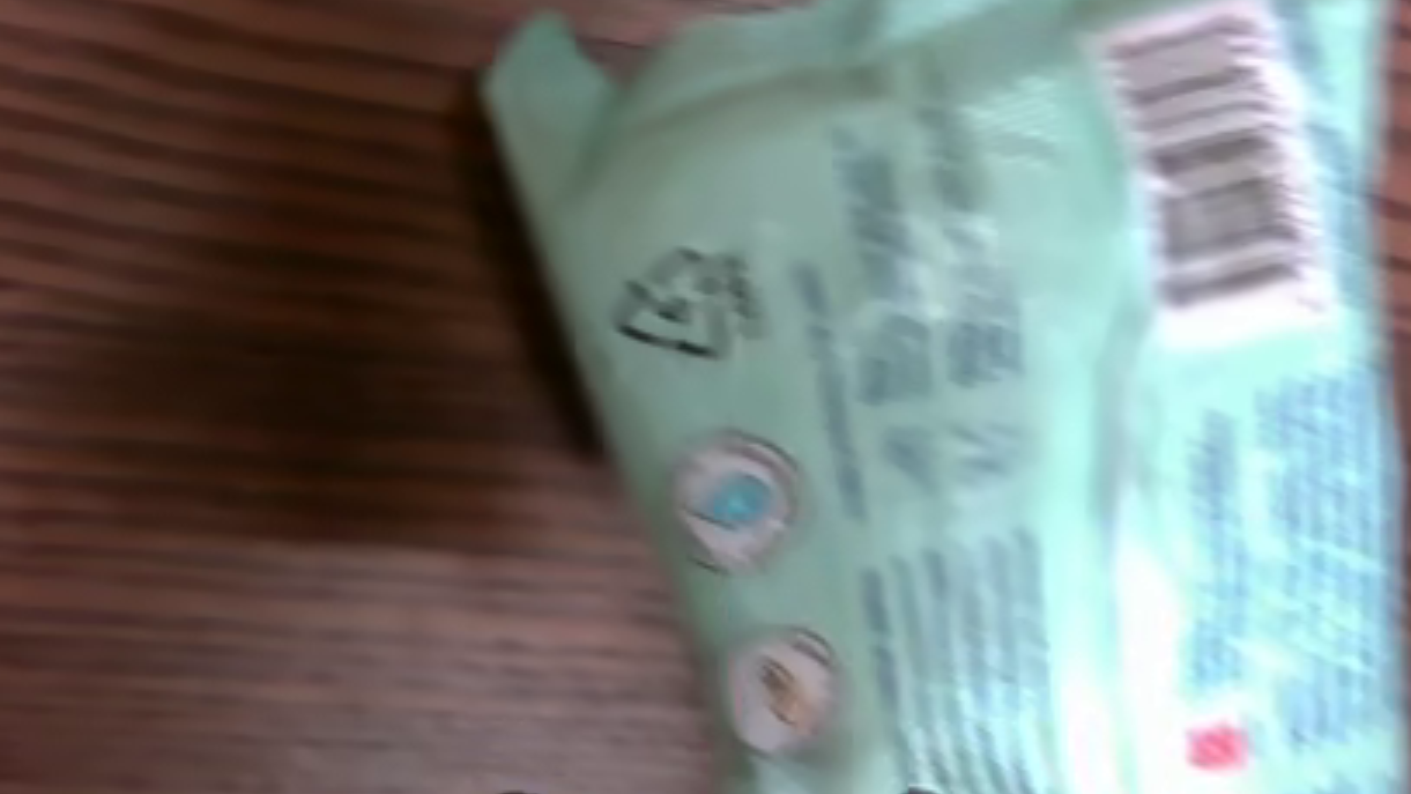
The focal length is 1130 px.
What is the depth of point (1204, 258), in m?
0.10
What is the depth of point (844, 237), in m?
0.09
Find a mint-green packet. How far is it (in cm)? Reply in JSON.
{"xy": [1066, 459], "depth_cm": 10.1}
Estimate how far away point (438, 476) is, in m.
0.12
